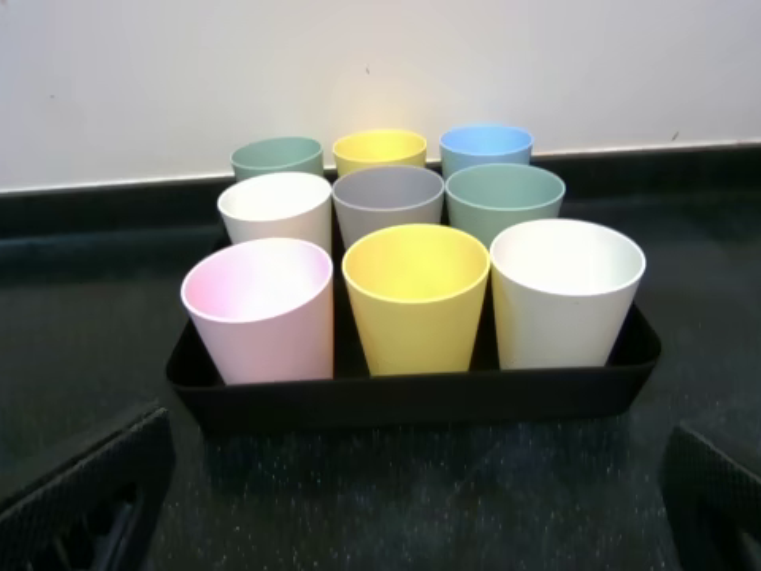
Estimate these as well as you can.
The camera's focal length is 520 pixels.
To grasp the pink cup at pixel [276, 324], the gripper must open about 72 millimeters.
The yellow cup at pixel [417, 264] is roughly 69 millimeters across.
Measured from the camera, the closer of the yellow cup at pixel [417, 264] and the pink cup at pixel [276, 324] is the pink cup.
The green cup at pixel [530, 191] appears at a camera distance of 401 millimeters.
